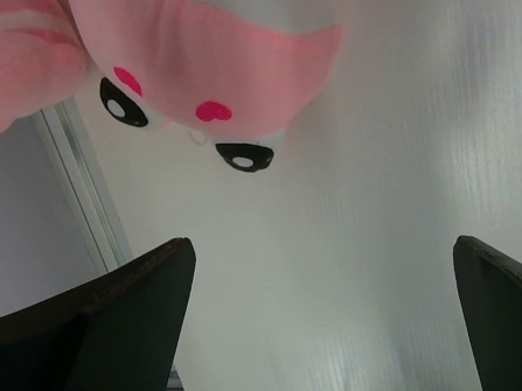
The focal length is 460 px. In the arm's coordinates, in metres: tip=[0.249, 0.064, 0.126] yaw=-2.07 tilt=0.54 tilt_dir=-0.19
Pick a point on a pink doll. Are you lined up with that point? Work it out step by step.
Pink doll: at (13, 61)
Where the gripper would land: (360, 156)
Gap right in the image ≈ -0.143 m
Gap up in the image ≈ 0.057 m
Image right, in the arm's axes = (cos(yaw), sin(yaw)) = (cos(-2.07), sin(-2.07)) = (-0.479, -0.878)
Image up, in the arm's axes = (-sin(yaw), cos(yaw)) = (0.878, -0.479)
Move = gap right * image right + gap up * image up = -0.143 * (-0.479, -0.878) + 0.057 * (0.878, -0.479) = (0.119, 0.098) m
New position = tip + move = (0.249, 0.064) + (0.119, 0.098) = (0.368, 0.162) m
Length of the move = sqrt(0.119^2 + 0.098^2) = 0.154 m
Lined up (within 0.02 m)? 0.154 >= 0.02, so no
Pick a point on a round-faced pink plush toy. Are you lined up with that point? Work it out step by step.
Round-faced pink plush toy: at (204, 9)
Where the gripper would land: (360, 156)
Gap right in the image ≈ -0.045 m
Gap up in the image ≈ 0.074 m
Image right, in the arm's axes = (cos(yaw), sin(yaw)) = (cos(-2.07), sin(-2.07)) = (-0.479, -0.878)
Image up, in the arm's axes = (-sin(yaw), cos(yaw)) = (0.878, -0.479)
Move = gap right * image right + gap up * image up = -0.045 * (-0.479, -0.878) + 0.074 * (0.878, -0.479) = (0.087, 0.004) m
New position = tip + move = (0.249, 0.064) + (0.087, 0.004) = (0.336, 0.068) m
Length of the move = sqrt(0.087^2 + 0.004^2) = 0.087 m
Lined up (within 0.02 m)? 0.087 >= 0.02, so no
